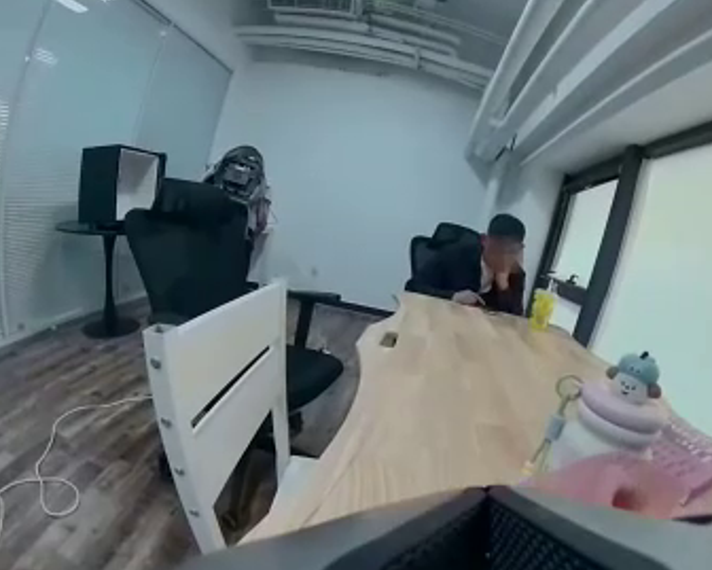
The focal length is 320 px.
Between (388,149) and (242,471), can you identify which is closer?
(242,471)

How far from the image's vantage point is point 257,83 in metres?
3.69

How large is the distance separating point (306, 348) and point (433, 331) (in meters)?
0.63

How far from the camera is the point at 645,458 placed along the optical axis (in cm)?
13.5

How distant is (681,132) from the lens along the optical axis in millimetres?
848

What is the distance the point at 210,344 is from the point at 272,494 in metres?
1.00

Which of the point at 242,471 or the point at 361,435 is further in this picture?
the point at 242,471

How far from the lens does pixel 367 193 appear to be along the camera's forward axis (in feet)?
11.79

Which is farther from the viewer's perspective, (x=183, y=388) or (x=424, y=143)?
(x=424, y=143)

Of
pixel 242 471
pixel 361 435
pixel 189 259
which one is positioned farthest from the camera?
pixel 189 259

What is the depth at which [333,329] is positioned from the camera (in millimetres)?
3081

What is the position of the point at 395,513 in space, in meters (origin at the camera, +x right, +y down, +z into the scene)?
(0.007, 0.068, 0.082)

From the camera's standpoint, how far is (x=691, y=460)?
0.24 meters

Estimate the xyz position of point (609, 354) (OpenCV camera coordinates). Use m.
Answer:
(1.219, 0.334, 1.199)

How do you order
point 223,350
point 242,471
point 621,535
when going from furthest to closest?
point 242,471 → point 223,350 → point 621,535

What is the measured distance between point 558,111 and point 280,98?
3.11 meters

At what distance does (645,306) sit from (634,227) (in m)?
0.46

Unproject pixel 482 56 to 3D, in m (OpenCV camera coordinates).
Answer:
(1.080, -2.376, 2.750)

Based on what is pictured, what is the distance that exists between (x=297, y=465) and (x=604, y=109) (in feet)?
6.20

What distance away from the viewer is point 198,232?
4.566 ft

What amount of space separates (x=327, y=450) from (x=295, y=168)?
3750 millimetres

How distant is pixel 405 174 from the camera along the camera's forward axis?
348.3 cm

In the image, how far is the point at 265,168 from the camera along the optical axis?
3.78m
